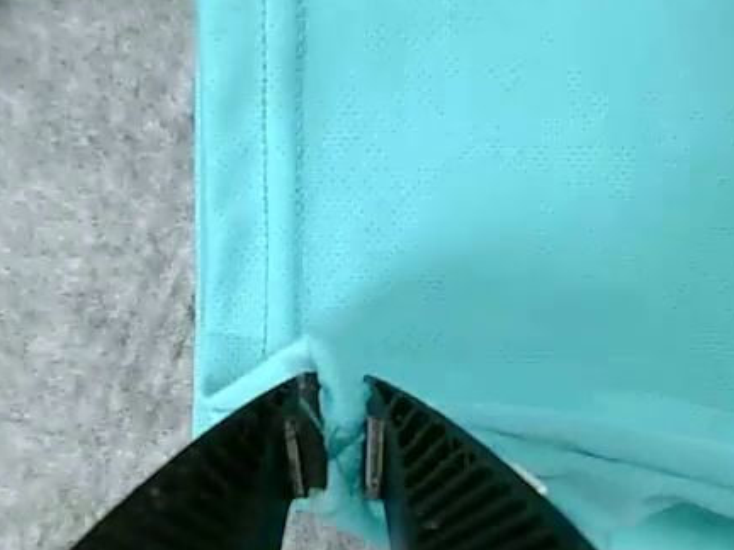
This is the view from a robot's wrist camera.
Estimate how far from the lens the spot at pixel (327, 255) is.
15.4 centimeters
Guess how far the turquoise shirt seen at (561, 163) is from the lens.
15.2 centimeters
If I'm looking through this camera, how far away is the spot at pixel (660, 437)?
15.3 centimeters
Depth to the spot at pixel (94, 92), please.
15.8 centimeters
